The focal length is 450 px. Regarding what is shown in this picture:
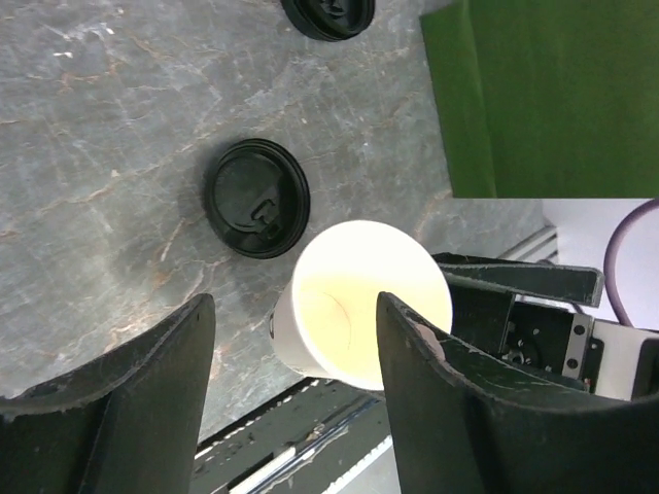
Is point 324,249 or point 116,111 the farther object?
point 116,111

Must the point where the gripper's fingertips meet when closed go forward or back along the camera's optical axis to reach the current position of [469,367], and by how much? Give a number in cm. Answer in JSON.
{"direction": "back", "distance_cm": 6.2}

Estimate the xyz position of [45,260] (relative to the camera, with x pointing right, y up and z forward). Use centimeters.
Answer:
(-17.2, -0.8, 25.7)

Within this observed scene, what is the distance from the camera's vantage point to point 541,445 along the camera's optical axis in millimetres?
51

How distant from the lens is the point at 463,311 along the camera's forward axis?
1.011 ft

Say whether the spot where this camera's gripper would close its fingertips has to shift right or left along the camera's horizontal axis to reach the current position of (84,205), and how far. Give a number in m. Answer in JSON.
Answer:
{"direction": "left", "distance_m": 0.142}

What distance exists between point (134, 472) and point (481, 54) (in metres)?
0.485

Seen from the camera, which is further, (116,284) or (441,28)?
(441,28)

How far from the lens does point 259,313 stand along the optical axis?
36.8 centimetres

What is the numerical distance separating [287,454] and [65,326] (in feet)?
0.756

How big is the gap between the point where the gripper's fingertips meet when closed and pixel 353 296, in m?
0.142

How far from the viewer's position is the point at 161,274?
30.7 cm

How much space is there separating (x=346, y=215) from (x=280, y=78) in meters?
0.139

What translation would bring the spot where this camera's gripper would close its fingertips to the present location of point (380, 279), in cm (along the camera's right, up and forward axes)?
(4.2, -0.1, 12.3)

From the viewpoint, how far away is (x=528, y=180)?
479 mm

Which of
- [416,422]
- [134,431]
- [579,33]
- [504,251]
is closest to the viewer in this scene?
[134,431]

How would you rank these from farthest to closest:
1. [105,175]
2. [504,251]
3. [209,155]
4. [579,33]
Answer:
1. [504,251]
2. [579,33]
3. [209,155]
4. [105,175]

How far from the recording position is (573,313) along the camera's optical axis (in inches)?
10.88

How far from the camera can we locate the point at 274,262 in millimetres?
375

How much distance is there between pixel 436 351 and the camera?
96 millimetres

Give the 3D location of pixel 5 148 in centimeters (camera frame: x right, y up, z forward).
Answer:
(-18.4, 5.6, 23.9)

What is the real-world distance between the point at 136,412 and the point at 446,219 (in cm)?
50.7

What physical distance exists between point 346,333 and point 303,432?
0.566 feet

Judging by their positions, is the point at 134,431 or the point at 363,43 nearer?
the point at 134,431

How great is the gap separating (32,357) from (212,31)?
0.253m

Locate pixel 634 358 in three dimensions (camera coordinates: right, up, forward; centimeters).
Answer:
(16.5, -6.1, 25.1)

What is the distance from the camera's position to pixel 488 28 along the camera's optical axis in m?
0.440
